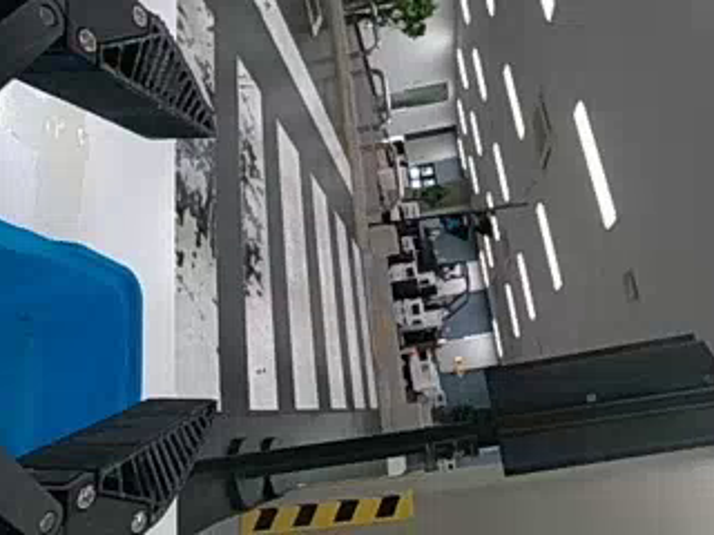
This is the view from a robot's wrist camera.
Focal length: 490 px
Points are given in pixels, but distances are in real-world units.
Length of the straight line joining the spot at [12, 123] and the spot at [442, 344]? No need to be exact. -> 24 feet.
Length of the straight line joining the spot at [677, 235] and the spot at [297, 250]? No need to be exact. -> 9 feet.
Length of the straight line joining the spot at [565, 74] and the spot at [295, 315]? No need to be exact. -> 12 feet.
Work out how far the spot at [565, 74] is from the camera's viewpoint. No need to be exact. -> 15 feet.
